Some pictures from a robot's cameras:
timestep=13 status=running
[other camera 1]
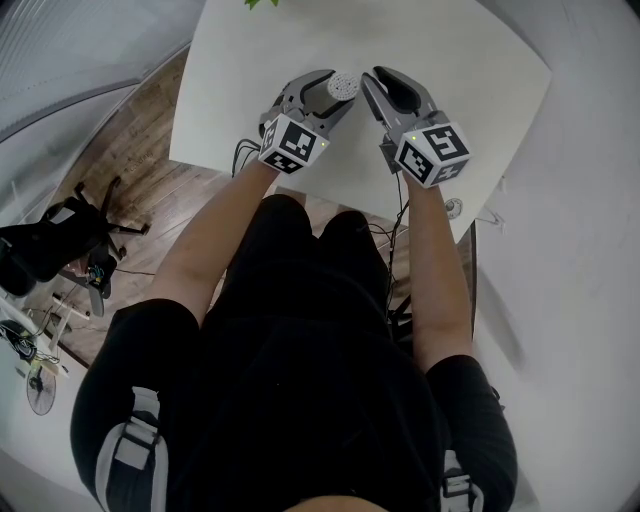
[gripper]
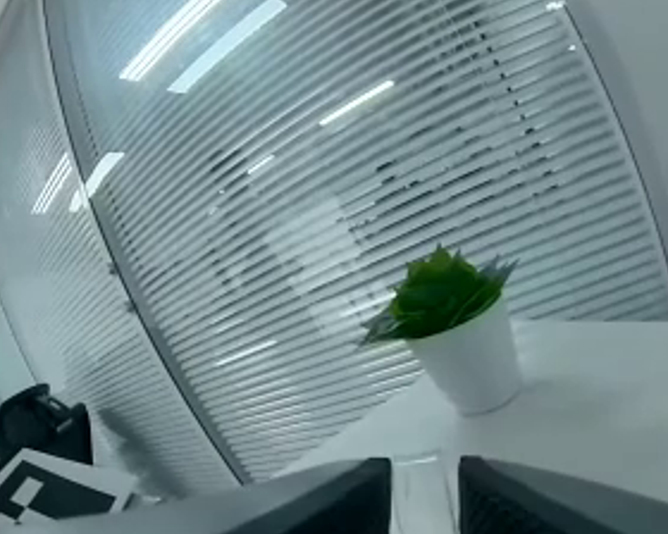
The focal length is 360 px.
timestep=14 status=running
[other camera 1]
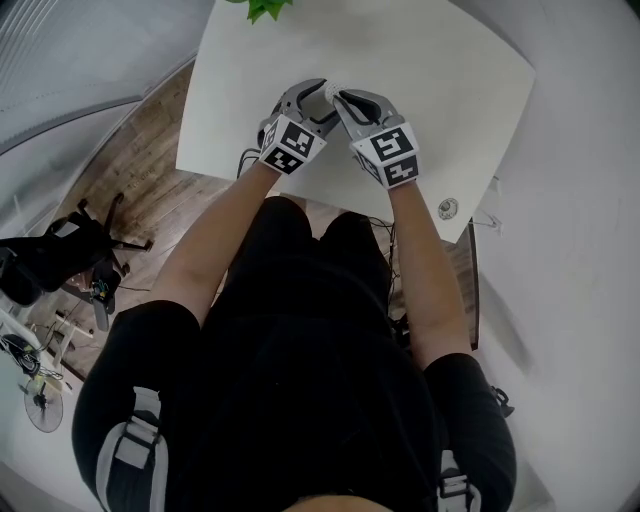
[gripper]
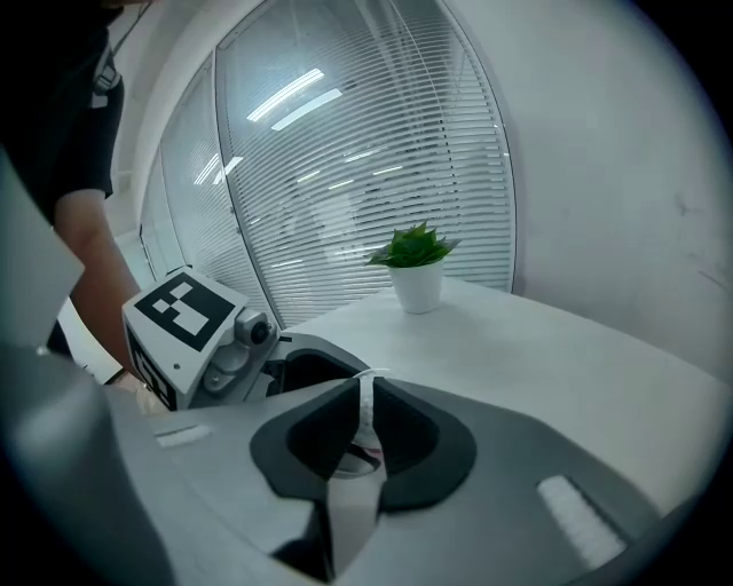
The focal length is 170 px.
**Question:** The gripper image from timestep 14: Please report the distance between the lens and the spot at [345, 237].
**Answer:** It's 23.9 inches away.

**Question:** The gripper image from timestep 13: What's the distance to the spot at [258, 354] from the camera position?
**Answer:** Depth: 31.5 inches.

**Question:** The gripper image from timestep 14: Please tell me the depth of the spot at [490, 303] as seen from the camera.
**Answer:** Its depth is about 12.0 inches.

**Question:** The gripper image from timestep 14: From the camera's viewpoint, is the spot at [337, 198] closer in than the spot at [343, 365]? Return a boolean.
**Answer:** false

